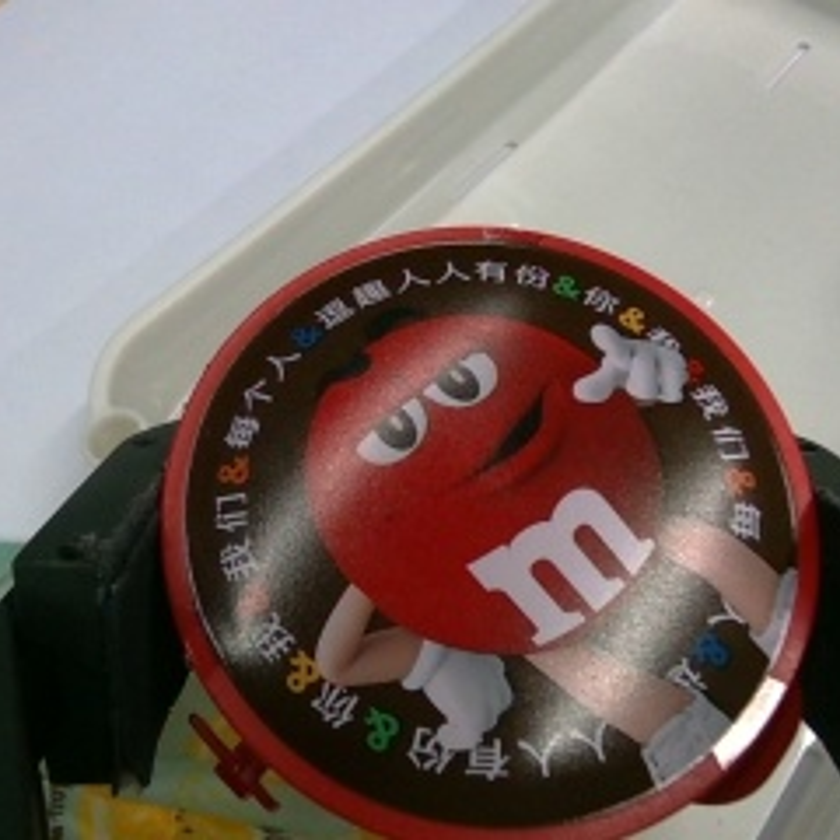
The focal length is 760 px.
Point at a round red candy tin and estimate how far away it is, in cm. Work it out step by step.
Location: (491, 551)
Opposite edges: (166, 532), (813, 532)
Size in the image = 813 - 166 = 647 px
Actual size ≈ 6.4 cm
Distance from the camera = focal length * actual size / size in the image = 760 * 6.4 / 647 = 7.5 cm
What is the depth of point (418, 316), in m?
0.085
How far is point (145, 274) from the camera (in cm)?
25.2
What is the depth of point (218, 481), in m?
0.077
